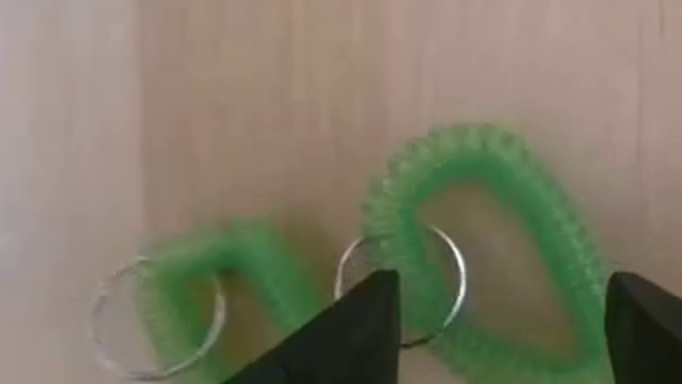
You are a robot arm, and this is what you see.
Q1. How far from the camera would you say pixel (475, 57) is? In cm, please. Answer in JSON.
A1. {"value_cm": 12.0}

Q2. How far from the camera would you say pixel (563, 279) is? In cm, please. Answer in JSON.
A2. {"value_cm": 11.7}

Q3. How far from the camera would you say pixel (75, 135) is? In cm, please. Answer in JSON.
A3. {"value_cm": 13.6}

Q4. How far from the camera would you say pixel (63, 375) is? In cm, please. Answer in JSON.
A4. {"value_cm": 13.9}

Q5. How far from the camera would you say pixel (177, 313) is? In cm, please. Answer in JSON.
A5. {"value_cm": 13.1}

